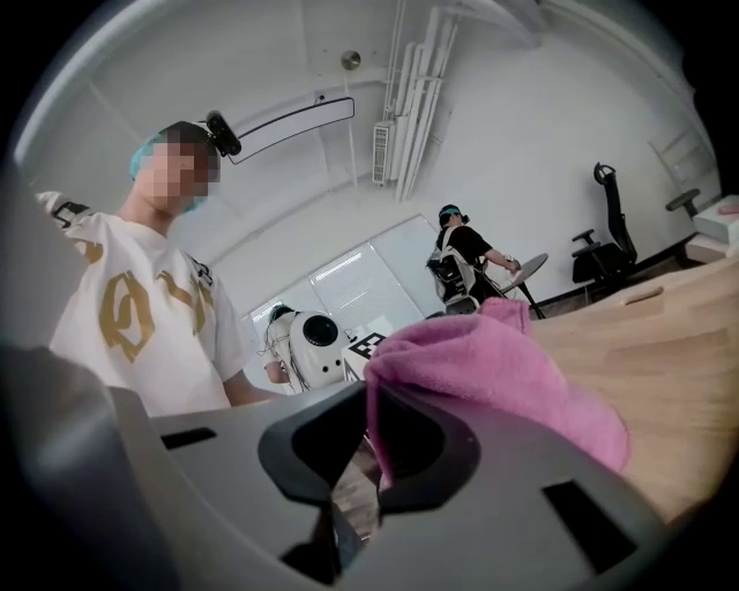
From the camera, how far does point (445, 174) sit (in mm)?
2128

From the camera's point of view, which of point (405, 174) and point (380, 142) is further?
point (405, 174)

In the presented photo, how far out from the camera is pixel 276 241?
2588 mm

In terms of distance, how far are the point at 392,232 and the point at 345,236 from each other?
740 millimetres

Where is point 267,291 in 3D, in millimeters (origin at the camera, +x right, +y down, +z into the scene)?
(-1629, -81, 2443)

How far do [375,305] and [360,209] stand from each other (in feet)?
5.417

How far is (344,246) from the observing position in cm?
262.0

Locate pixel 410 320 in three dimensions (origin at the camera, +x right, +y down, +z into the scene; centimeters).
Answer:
(51.6, 33.0, 239.6)

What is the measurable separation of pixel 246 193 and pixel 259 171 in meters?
0.357

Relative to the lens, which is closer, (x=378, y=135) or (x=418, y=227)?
(x=378, y=135)

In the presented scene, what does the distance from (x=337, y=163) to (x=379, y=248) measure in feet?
4.906

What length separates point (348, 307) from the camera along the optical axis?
2446 mm

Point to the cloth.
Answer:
(495, 371)

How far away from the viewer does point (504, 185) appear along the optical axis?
1.500m

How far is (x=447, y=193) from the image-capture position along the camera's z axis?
2.294 metres

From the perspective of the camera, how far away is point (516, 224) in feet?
5.308

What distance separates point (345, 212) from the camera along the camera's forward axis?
274.7cm

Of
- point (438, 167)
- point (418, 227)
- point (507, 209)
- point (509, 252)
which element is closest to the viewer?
point (507, 209)
